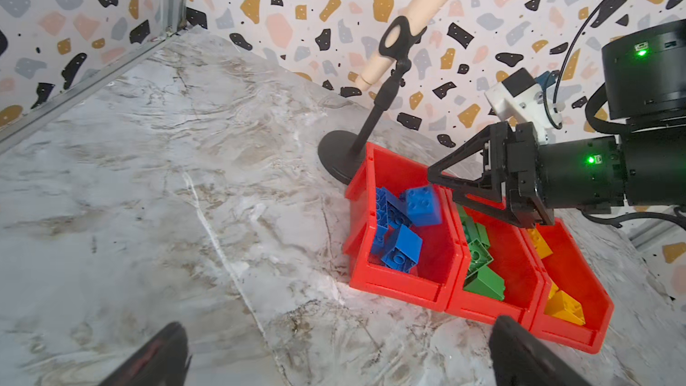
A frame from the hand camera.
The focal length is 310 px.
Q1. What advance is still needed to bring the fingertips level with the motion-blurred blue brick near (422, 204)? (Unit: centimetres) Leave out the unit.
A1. 28.2

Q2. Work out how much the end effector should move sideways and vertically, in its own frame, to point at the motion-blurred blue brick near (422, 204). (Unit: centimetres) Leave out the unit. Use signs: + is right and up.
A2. (11.8, -14.0)

